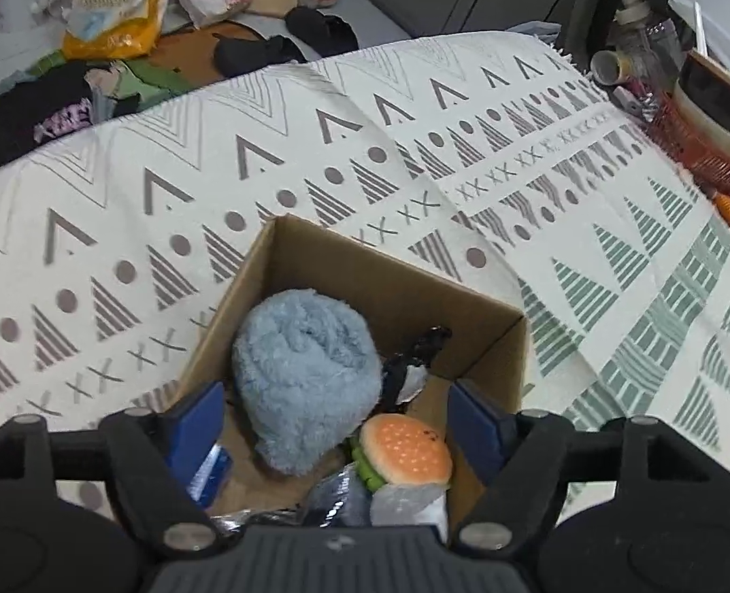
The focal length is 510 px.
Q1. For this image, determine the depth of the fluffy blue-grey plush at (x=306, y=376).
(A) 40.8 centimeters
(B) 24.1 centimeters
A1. B

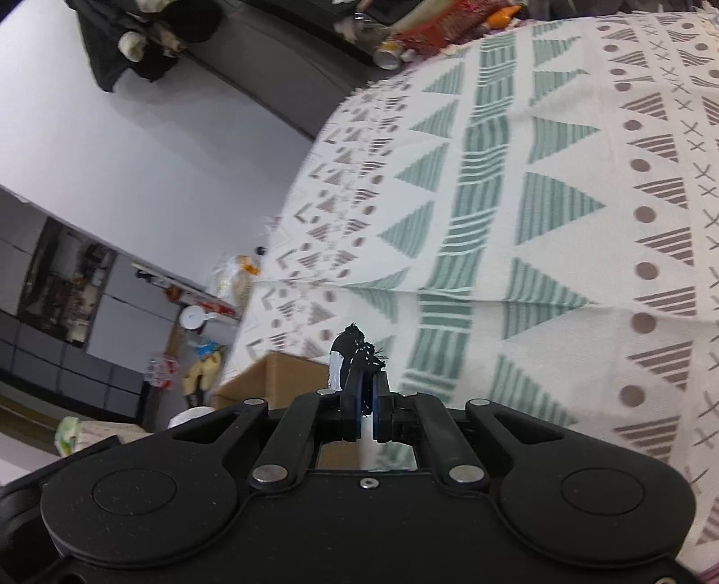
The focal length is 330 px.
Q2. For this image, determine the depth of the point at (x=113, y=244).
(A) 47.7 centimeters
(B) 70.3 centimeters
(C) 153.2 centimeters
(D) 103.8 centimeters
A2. D

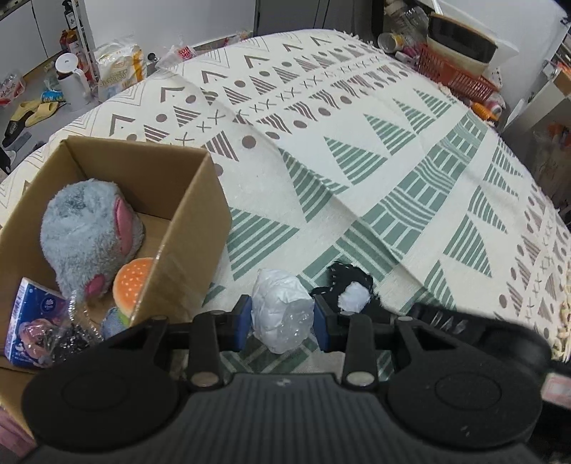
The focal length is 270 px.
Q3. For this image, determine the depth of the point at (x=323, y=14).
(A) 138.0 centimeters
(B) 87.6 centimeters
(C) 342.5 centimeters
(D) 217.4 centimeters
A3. B

